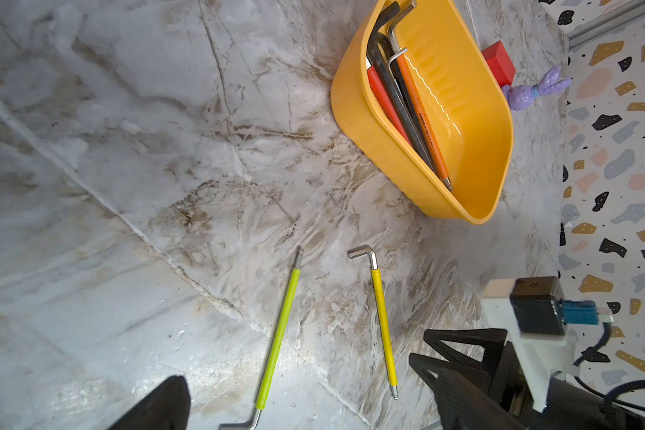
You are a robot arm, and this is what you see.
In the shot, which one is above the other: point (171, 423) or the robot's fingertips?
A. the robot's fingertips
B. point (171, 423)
A. the robot's fingertips
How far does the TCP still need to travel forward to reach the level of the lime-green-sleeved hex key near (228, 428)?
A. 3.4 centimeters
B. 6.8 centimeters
B. 6.8 centimeters
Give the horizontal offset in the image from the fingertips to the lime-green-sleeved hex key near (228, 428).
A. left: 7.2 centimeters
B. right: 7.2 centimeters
A. left: 7.2 centimeters
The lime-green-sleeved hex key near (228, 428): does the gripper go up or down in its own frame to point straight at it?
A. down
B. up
A. down
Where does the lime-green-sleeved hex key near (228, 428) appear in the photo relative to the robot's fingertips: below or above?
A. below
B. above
A. below
